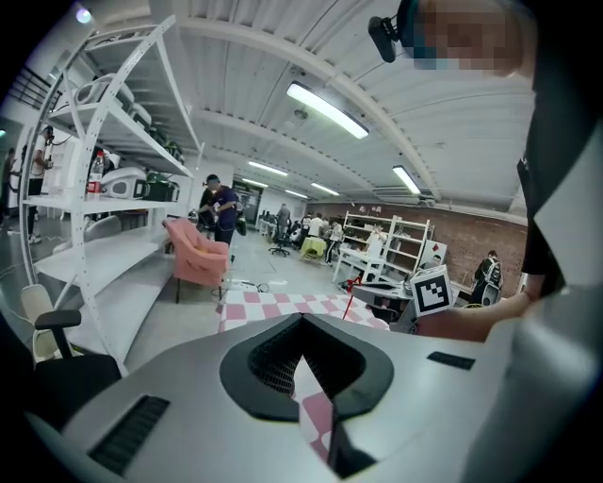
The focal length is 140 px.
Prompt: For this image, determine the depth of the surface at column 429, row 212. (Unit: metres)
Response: Maybe 3.186 metres.

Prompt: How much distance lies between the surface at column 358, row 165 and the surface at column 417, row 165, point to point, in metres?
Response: About 1.525 metres.

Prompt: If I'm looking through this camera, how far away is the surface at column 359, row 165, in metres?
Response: The surface at column 359, row 165 sits about 3.219 metres away.

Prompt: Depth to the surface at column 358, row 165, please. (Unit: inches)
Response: It's about 128.1 inches away.

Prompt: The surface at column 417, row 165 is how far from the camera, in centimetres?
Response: About 200.7 centimetres from the camera.

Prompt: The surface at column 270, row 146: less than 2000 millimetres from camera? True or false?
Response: false

